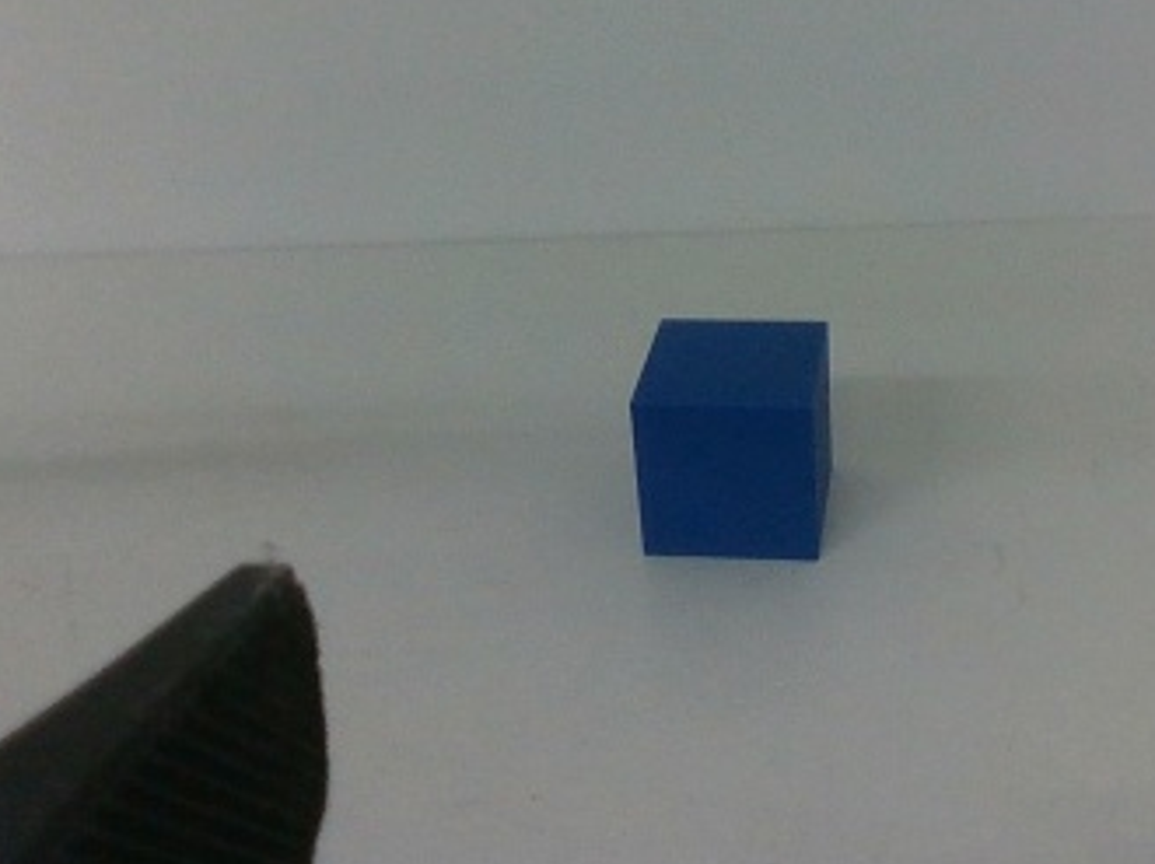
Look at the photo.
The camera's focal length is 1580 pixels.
Tell me how wide the blue cube is. Use millimeters. Leave out the unit. 52
What is the distance between the camera and the blue cube? Use millimeters. Leave out the unit. 424
